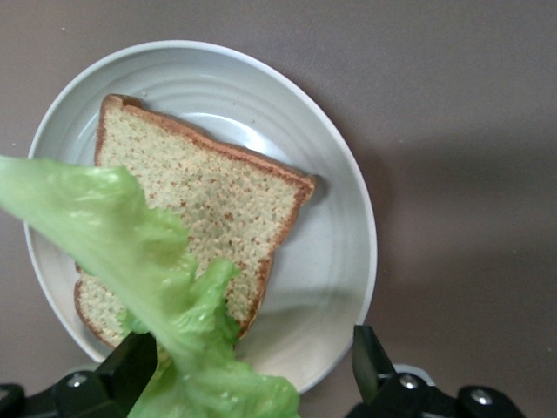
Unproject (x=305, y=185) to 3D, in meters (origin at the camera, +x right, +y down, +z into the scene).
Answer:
(0.012, -0.012, 0.162)

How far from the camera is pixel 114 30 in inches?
7.49

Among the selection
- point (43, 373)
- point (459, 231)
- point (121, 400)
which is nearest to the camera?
point (121, 400)

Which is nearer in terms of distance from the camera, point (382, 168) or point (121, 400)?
point (121, 400)

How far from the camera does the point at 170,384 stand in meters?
0.14

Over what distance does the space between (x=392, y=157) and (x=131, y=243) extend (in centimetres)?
12.6

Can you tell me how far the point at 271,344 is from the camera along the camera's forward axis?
0.20 meters

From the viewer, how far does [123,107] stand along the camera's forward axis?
173mm

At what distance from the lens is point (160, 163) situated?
17.7 centimetres

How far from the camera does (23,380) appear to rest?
0.27 metres

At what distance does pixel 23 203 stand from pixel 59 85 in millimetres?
131

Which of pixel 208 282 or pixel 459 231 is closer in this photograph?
pixel 208 282

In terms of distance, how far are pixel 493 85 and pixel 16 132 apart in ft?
0.92

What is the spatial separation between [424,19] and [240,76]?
0.09 m

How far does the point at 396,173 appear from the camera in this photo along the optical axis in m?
0.17

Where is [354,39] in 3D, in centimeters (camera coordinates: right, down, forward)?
(3.6, -8.2, 16.1)

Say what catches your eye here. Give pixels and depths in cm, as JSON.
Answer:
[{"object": "lettuce leaf", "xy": [164, 287], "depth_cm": 13.4}]

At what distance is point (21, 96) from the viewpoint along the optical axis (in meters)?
0.21
